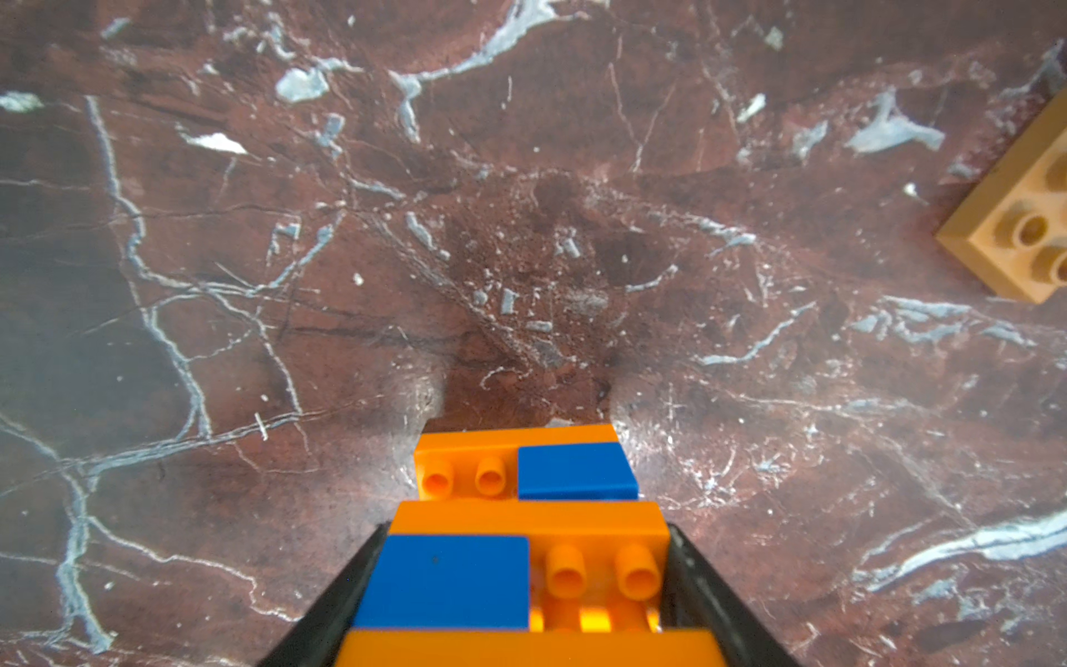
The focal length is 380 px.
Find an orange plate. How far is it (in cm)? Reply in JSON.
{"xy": [464, 464], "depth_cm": 11.4}
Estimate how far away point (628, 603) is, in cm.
8.7
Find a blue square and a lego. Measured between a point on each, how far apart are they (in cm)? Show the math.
Blue square: pixel (446, 582), depth ~ 7.5 cm
Lego: pixel (583, 471), depth ~ 10.6 cm
Offset across the image ~ 3.4 cm
Depth offset = 10.6 - 7.5 = 3.1 cm
Total distance = sqrt(offset across the image**2 + depth offset**2) = sqrt(3.4**2 + 3.1**2) = 4.6 cm
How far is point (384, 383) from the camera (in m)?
0.119
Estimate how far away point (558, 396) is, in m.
0.121
